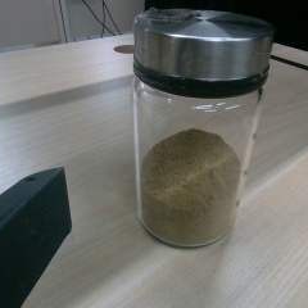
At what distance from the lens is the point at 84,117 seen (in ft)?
0.93

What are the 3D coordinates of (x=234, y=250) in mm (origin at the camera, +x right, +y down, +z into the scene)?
(46, 55, 156)

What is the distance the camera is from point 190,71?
0.11m

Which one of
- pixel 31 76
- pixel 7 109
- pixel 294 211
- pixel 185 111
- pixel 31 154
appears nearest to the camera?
pixel 185 111

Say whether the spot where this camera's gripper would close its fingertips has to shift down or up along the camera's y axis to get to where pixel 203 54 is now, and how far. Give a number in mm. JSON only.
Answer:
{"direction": "up", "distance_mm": 47}

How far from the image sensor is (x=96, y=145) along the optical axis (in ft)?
0.80

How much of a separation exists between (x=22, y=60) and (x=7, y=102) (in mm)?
141

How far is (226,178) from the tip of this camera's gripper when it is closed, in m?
0.03

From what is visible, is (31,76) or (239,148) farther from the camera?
(31,76)

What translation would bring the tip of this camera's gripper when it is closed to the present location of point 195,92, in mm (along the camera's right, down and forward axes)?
(-2, -33, 4)

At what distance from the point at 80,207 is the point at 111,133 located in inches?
3.70

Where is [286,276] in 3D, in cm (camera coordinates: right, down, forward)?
(7.1, 6.5, 14.2)

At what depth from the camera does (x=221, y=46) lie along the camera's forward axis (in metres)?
0.11

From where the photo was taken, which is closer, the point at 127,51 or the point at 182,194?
the point at 182,194

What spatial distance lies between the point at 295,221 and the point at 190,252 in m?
0.07

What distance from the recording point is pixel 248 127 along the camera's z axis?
12.9 centimetres

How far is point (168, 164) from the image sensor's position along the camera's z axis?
13.6 centimetres

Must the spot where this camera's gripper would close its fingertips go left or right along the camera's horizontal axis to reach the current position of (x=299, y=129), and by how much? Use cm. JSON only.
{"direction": "right", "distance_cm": 13.0}

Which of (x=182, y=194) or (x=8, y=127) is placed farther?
(x=8, y=127)

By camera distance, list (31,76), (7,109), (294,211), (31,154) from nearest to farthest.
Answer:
(294,211)
(31,154)
(7,109)
(31,76)

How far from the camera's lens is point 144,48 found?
0.12m

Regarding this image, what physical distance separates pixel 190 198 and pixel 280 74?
345 mm

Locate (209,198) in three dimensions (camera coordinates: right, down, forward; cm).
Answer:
(2.9, 2.3, 14.1)

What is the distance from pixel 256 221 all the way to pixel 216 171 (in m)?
0.06

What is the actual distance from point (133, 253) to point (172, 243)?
23 millimetres

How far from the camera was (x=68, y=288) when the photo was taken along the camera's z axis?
14.1 cm

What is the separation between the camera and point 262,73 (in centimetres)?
11.9
